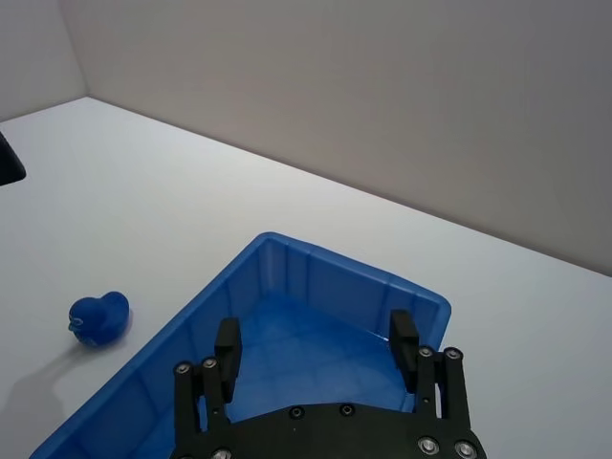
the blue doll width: 1.9 inches
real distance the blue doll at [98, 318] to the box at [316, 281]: 7.5 inches
